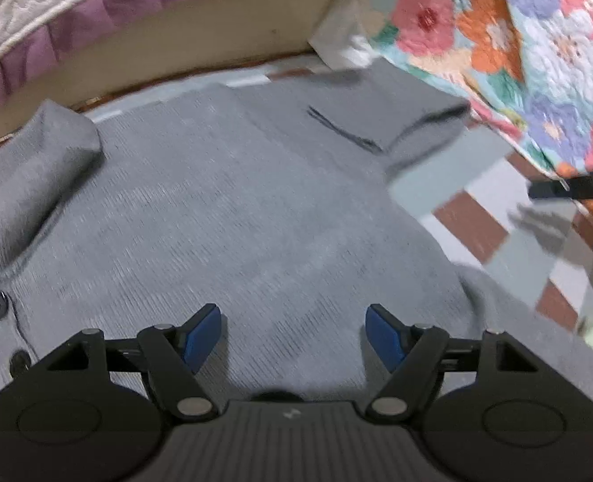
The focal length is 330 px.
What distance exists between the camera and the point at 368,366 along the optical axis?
172 millimetres

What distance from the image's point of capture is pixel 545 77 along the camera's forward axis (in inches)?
15.33

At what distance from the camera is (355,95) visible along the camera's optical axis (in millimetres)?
358

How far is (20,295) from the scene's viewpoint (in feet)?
0.488

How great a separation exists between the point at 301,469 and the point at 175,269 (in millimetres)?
159

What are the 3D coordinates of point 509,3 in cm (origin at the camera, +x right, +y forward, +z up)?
(36.0, 35.6, 39.2)

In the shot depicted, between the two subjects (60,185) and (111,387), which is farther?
(60,185)

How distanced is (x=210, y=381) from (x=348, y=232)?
133mm

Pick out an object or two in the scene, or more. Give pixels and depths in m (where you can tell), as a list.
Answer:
- grey knitted shirt [214,206]: 0.219 m
- flowered quilt [554,47]
- checked sheet [477,197]: 0.304 m
- purple frill [64,34]: 0.211 m

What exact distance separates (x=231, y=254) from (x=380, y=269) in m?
0.096

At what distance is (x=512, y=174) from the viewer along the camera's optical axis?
13.81 inches

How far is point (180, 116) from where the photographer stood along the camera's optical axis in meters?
0.272

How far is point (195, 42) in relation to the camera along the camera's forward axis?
325 mm

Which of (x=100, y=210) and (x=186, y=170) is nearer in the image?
(x=100, y=210)

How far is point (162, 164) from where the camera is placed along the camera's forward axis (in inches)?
9.28

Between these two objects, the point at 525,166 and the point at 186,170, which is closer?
the point at 186,170

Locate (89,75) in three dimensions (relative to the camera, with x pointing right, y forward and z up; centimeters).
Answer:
(-21.9, 26.8, 17.4)

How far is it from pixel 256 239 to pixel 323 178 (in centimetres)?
7.9
